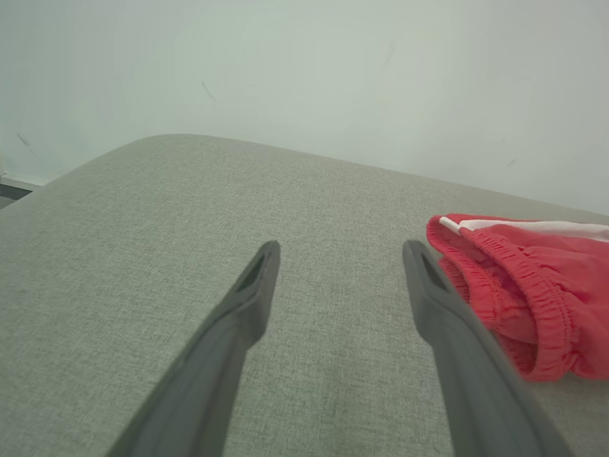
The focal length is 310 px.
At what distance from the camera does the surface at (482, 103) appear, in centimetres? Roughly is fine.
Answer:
It's about 50cm away.
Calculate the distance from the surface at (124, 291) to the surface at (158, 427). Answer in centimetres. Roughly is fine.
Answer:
My estimate is 18cm.
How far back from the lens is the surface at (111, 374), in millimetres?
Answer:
That's 166mm.
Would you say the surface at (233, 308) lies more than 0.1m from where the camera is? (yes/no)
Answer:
no
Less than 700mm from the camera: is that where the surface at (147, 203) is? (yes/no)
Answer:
yes
